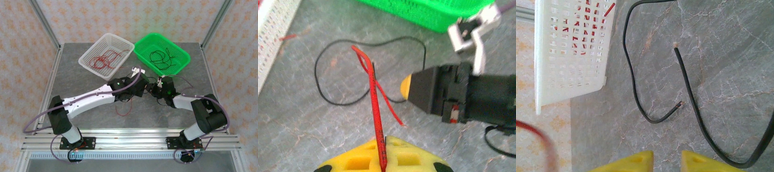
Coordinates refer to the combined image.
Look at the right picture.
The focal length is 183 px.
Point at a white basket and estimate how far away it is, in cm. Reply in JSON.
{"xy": [567, 92], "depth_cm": 29.5}
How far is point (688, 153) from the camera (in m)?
0.09
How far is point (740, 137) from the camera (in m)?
0.12
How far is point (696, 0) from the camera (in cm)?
15.7
